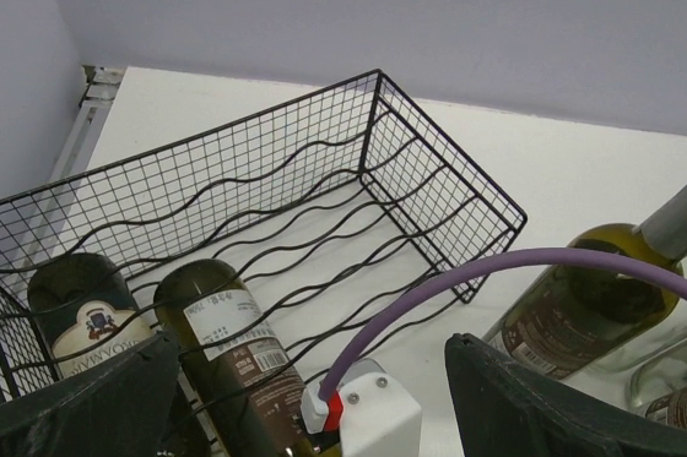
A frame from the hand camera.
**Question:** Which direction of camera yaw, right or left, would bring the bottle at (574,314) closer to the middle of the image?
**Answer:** Right.

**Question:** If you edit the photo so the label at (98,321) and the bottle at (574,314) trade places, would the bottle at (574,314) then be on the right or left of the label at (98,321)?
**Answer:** Left.

